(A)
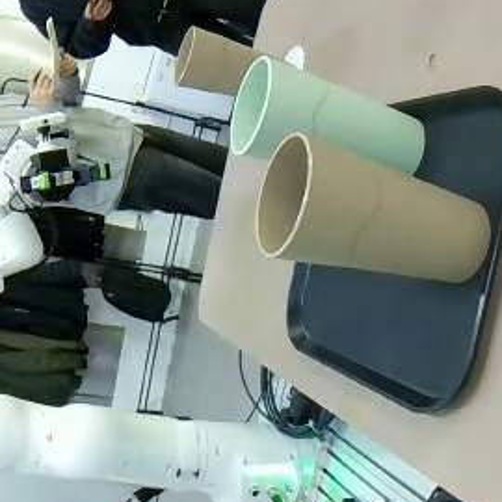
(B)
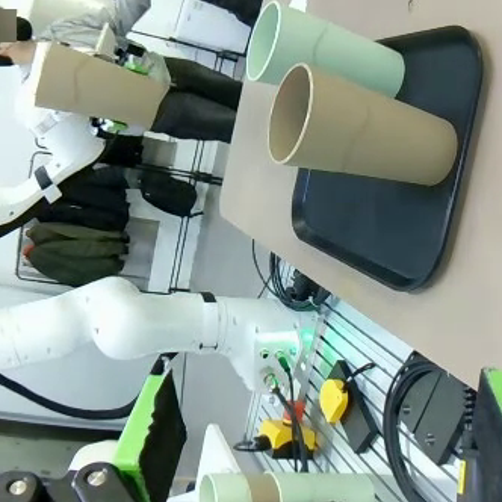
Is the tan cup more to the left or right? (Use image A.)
Right

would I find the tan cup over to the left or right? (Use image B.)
Right

